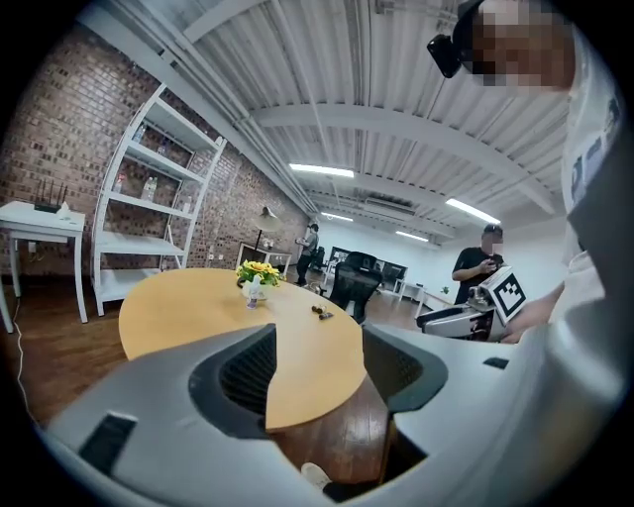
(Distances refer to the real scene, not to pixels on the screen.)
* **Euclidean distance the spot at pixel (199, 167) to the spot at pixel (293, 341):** 262 cm
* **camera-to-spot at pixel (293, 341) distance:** 45 cm
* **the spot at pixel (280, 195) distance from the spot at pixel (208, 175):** 281 cm
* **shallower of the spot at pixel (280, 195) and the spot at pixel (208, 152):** the spot at pixel (208, 152)
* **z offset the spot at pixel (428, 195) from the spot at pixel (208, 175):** 143 cm
